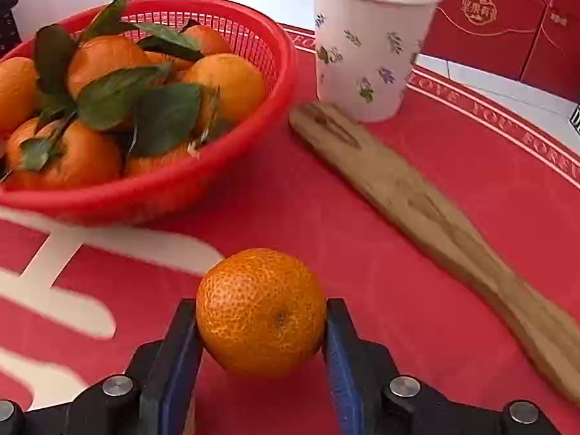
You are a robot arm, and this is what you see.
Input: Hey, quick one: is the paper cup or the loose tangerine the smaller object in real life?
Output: the loose tangerine
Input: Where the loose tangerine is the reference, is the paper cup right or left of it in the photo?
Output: right
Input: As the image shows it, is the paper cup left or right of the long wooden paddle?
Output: left
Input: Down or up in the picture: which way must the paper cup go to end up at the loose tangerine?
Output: down
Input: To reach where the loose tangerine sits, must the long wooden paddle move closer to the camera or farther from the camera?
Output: closer
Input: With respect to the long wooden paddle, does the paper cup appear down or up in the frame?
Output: up
